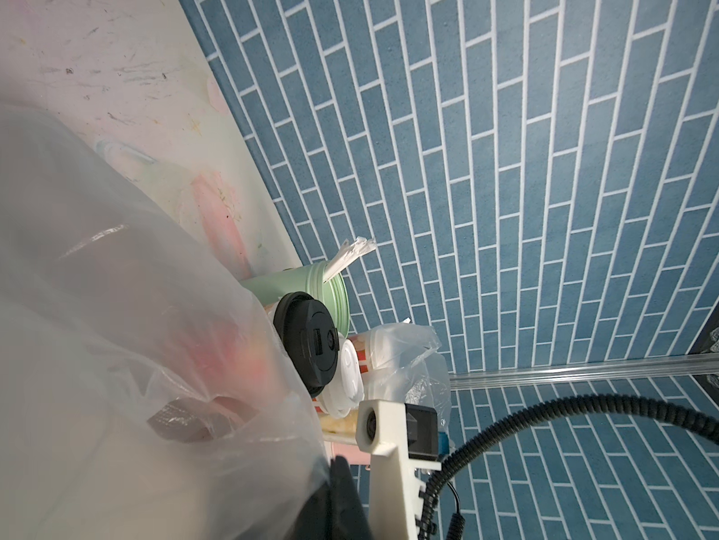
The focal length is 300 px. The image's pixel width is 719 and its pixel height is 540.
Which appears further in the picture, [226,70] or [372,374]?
[226,70]

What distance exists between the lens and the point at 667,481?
63.8cm

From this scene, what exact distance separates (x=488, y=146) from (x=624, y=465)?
68.5 cm

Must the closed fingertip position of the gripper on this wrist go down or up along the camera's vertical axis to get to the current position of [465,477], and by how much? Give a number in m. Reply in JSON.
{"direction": "down", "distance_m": 0.414}

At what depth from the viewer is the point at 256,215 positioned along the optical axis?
542 mm

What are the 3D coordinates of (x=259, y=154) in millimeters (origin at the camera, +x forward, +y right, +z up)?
(588, -199, 209)

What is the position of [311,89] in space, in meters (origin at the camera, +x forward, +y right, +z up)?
(0.514, -0.084, 0.277)

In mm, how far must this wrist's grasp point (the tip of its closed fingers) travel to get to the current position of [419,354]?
386

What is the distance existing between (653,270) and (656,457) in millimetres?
367

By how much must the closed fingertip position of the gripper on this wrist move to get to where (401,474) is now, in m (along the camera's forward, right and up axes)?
(0.056, 0.030, -0.039)

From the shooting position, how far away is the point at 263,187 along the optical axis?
57.2cm

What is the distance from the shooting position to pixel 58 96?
0.824 feet

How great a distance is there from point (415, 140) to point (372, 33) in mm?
162

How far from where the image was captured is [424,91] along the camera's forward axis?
0.505m

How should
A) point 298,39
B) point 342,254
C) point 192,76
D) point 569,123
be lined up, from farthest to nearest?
1. point 569,123
2. point 298,39
3. point 192,76
4. point 342,254

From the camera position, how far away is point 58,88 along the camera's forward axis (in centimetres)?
25.2

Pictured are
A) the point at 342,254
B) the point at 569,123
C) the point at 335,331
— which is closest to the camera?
the point at 335,331

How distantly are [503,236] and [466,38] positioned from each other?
33.1 centimetres

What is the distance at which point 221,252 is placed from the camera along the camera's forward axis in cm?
42.8

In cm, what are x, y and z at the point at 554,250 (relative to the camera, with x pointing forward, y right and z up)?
(64.8, 38.3, 3.2)

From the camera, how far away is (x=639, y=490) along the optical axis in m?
0.637

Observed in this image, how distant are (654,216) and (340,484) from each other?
73.7 centimetres

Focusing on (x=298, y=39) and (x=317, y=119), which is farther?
(x=317, y=119)

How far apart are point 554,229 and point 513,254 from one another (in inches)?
3.13

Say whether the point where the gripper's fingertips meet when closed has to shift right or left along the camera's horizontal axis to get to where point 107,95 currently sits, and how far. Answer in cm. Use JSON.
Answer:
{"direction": "left", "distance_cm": 25.1}

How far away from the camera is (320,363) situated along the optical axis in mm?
240

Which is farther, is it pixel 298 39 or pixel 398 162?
pixel 398 162
